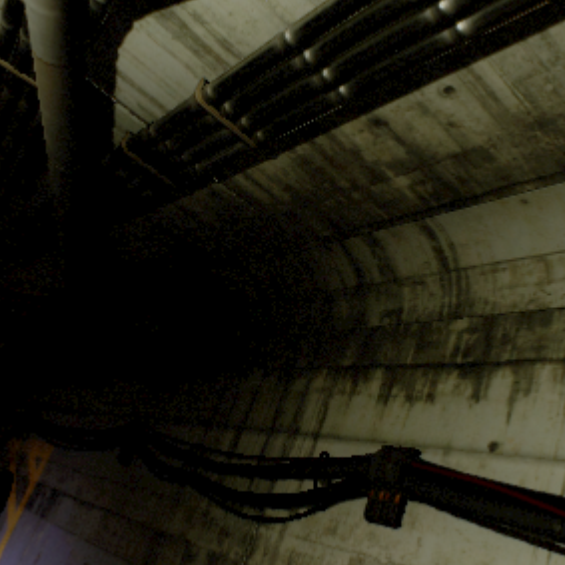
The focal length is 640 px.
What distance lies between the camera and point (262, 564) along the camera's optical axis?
360 cm

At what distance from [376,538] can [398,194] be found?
1.76 meters

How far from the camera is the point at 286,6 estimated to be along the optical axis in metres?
2.63

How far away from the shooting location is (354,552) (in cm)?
319

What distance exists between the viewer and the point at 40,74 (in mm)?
3125

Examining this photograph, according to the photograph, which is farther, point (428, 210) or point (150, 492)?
point (150, 492)

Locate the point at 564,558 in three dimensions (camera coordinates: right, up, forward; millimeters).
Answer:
(1067, -1058, 2473)

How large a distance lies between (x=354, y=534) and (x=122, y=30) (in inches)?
108

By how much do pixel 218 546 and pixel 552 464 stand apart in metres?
2.17

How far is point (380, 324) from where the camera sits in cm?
398

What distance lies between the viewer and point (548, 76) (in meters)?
2.51

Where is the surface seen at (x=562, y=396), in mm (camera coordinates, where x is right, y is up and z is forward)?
(1211, -504, 2854)

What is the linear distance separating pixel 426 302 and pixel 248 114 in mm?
1501

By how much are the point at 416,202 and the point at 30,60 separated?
7.07 ft

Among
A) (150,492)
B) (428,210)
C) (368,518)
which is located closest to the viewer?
(368,518)

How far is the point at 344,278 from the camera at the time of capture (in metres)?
4.27

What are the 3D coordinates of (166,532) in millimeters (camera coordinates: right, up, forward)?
(-836, -1789, 4456)

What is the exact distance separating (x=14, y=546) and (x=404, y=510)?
4.83 metres

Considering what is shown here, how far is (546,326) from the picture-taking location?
10.2ft

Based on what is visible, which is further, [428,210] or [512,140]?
[428,210]

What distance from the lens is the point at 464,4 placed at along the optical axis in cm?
222

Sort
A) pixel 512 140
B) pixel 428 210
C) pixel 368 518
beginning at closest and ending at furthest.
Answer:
pixel 512 140 < pixel 368 518 < pixel 428 210
